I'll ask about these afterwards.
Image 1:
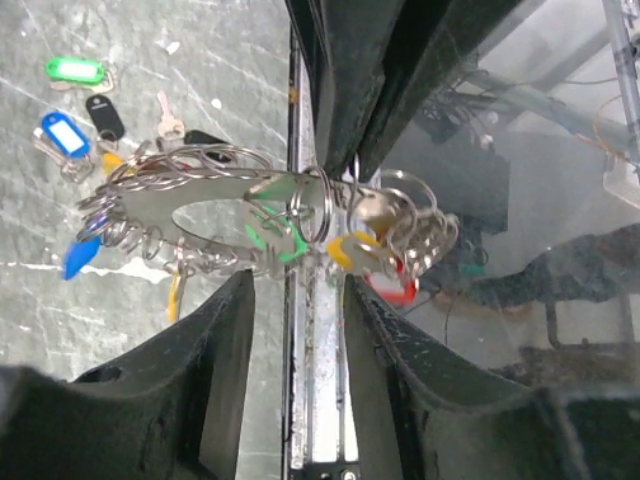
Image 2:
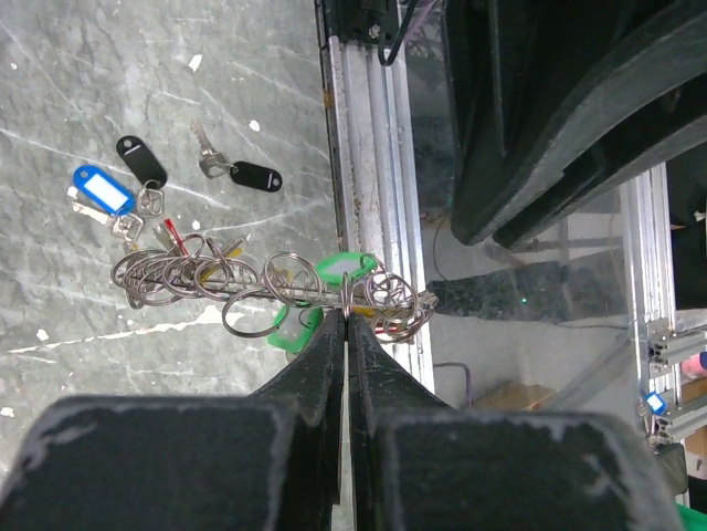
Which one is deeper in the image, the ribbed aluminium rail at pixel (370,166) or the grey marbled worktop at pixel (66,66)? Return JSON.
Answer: {"result": "ribbed aluminium rail"}
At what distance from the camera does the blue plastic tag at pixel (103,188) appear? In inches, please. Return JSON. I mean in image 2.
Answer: {"result_in": 13.4}
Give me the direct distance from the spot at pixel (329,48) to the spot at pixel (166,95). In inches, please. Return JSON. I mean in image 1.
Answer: {"result_in": 16.1}
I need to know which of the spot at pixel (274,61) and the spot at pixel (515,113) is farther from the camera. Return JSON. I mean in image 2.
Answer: {"result": "spot at pixel (274,61)"}
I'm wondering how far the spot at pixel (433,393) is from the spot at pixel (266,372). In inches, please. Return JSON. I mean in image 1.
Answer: {"result_in": 14.9}
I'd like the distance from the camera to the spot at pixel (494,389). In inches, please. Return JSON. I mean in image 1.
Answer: {"result_in": 2.8}
